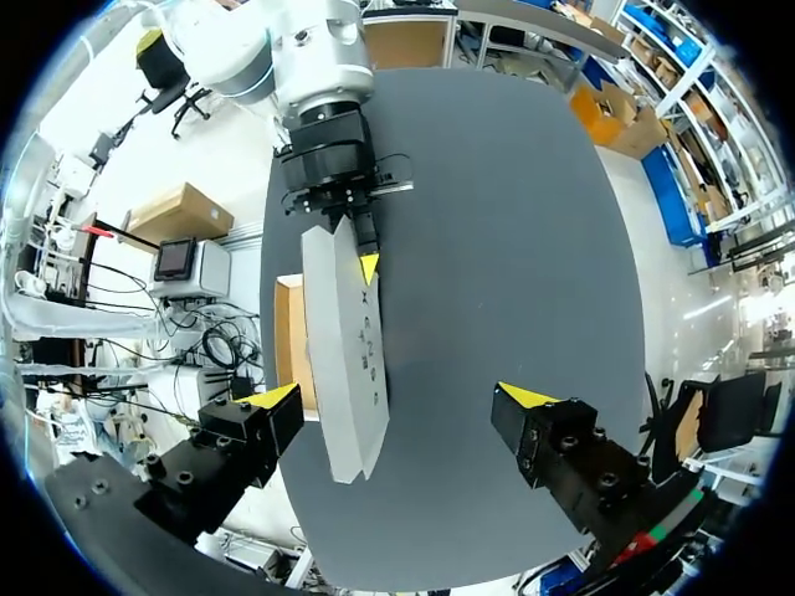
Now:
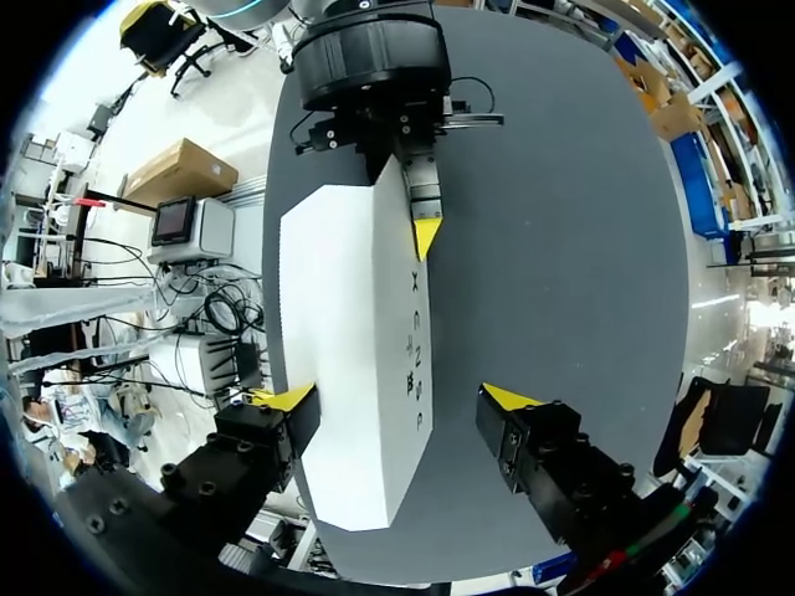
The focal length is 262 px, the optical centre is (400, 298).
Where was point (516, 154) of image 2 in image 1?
[453, 201]
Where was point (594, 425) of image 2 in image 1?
hidden
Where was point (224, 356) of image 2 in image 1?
[220, 388]
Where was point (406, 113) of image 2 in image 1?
[350, 188]
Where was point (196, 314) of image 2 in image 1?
[194, 348]
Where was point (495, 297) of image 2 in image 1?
[436, 315]
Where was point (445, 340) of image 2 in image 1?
[398, 350]
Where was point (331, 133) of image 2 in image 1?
[306, 202]
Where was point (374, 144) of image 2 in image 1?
[332, 209]
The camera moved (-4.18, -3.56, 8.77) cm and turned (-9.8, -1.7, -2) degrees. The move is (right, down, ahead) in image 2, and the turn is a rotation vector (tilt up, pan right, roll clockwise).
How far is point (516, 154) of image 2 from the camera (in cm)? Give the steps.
Match in image 1: (453, 201)
Lens distortion: too large to triangulate
Depth by eye ~ 26.7 cm
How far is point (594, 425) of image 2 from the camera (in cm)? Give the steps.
Match in image 1: hidden, so can't triangulate
Depth by eye ~ 27.0 cm
